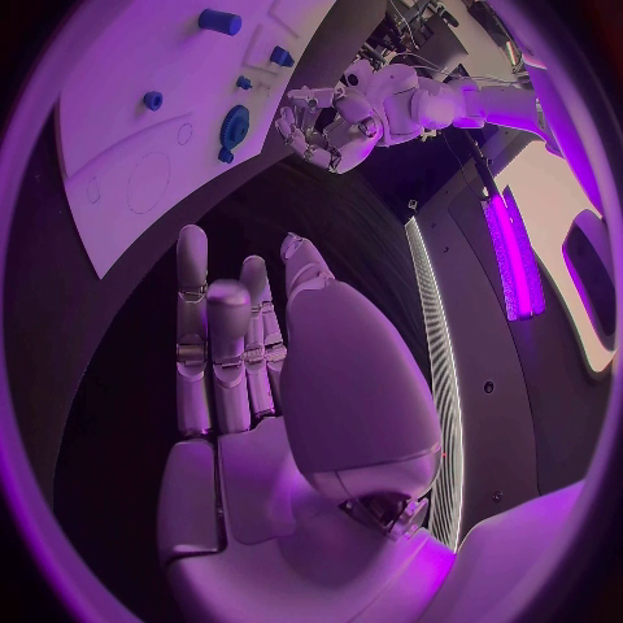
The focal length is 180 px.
A string stretched from the surface at (207,169) to the surface at (435,225) would measure 10.1 feet.
A string stretched from the surface at (451,326) to the surface at (425,212) would measure 6.2 feet.
A string stretched from the surface at (426,226) to the surface at (194,201) would measure 10.5 feet.
The scene depth at the surface at (195,209) is 0.9 feet.
